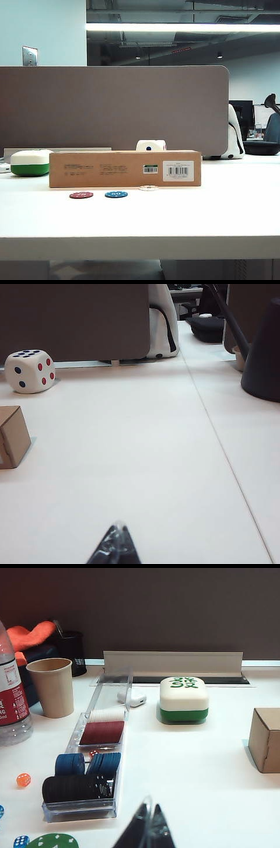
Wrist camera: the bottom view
Question: Operator check: the white-and-green case seen at (183,699) left or right of TCP?
Answer: Confirmed: right.

Question: Operator check: the bottle seen at (1,684) left or right of TCP?
Answer: Confirmed: left.

Question: How far is the bottle seen at (1,684) from where the picture was taken? Use cm.
Answer: Somewhere near 37 centimetres.

Question: Suppose you drive the end effector forward by 50 centimetres. Would you still come up short of the white-and-green case seen at (183,699)?
Answer: no

